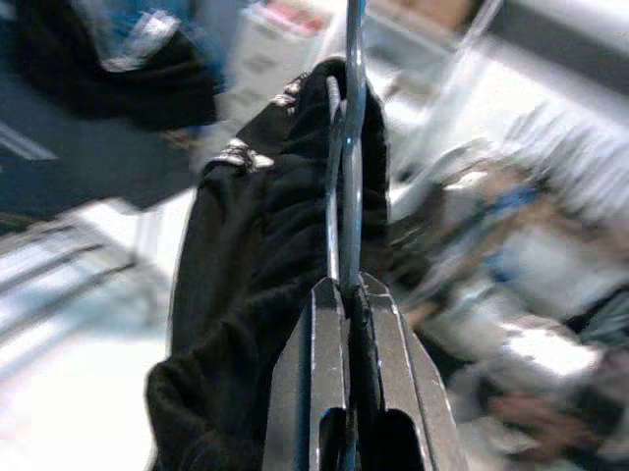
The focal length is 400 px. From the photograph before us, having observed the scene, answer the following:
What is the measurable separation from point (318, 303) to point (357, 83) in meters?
0.059

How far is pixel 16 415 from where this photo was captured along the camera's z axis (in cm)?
80.3

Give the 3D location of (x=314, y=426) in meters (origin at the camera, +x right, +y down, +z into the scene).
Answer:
(-0.001, 0.030, 0.062)

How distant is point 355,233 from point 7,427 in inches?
39.67

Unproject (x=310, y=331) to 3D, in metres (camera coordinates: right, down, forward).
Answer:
(-0.002, 0.019, 0.078)

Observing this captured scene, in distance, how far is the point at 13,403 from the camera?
0.811 metres

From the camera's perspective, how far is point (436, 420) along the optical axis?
6.4 centimetres

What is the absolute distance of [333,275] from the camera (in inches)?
4.04

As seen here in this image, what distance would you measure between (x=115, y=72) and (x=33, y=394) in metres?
0.687

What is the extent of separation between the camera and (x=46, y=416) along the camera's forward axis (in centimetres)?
81.9

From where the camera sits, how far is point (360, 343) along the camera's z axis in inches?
3.11

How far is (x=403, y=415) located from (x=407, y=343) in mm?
15

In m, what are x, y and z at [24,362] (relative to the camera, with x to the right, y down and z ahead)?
(-0.635, 0.277, 0.852)

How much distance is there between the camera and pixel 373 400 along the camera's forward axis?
0.223 feet

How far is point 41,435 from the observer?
801 mm

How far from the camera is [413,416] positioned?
6.3cm
